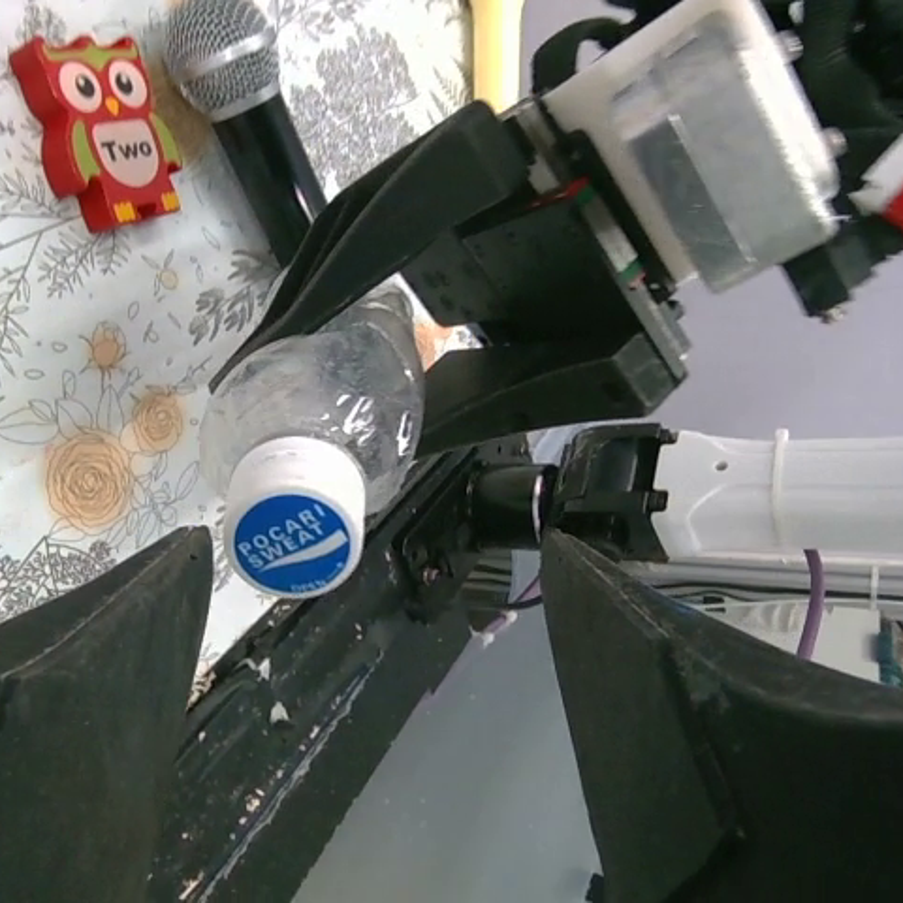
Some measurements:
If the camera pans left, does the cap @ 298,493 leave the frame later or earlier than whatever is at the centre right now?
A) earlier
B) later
B)
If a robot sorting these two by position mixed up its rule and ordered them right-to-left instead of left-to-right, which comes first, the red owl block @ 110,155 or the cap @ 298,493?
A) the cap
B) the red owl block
A)
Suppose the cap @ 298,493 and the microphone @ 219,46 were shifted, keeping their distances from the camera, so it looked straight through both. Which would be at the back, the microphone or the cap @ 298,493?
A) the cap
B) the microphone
B)
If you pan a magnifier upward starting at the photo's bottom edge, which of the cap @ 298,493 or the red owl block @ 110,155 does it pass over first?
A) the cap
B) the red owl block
A)
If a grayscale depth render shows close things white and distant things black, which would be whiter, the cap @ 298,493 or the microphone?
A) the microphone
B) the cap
B)
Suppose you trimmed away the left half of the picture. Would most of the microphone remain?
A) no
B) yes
A)
